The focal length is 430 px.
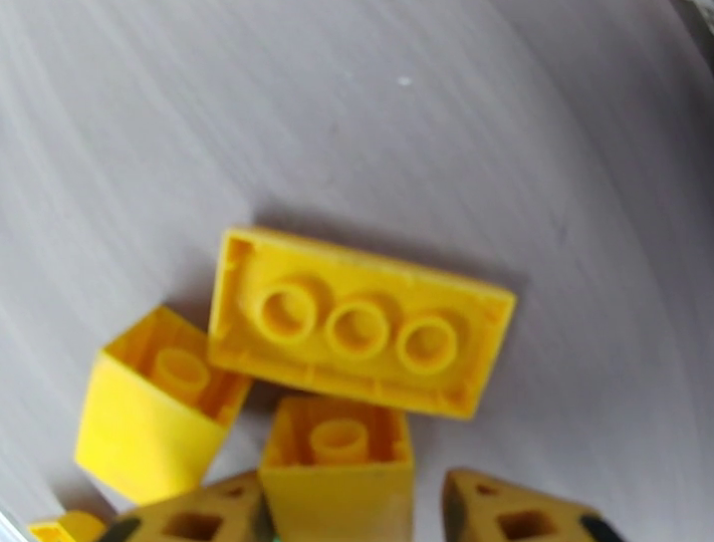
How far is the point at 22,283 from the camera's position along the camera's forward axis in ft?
0.328

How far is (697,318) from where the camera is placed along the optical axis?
0.339 ft

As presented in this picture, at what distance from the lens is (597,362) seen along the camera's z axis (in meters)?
0.106

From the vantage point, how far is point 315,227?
97mm

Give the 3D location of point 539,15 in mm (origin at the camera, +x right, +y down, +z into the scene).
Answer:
(46, -66, 84)

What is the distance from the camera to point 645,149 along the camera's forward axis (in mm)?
92

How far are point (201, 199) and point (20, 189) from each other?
6.6 cm

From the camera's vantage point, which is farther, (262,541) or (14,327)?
(14,327)

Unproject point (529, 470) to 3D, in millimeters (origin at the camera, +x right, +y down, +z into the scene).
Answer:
(55, 63, 114)

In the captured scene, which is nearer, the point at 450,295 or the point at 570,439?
the point at 450,295

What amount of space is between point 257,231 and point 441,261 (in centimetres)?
4.3

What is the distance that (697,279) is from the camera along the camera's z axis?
10.0 centimetres

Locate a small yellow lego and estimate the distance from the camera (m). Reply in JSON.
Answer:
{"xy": [337, 475], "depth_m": 0.075}

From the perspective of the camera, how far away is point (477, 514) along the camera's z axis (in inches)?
2.63

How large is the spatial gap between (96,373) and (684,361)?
17.0 cm

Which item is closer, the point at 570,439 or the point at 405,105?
the point at 405,105

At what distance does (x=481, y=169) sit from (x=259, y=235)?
2.07 inches

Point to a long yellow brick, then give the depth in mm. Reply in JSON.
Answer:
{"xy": [359, 324], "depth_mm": 92}

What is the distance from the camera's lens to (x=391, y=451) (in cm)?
8.4
